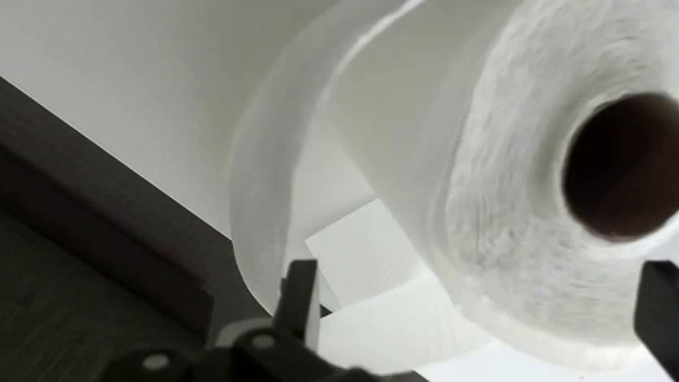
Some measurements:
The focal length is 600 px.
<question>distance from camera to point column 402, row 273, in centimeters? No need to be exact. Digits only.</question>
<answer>46</answer>
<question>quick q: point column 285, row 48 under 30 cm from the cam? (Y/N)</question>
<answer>N</answer>
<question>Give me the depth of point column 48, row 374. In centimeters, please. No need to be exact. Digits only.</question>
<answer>81</answer>
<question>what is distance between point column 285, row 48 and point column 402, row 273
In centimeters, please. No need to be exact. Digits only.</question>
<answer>19</answer>
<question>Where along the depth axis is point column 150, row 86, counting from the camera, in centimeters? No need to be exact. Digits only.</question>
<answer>41</answer>
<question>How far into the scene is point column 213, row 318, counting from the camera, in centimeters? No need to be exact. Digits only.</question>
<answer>124</answer>
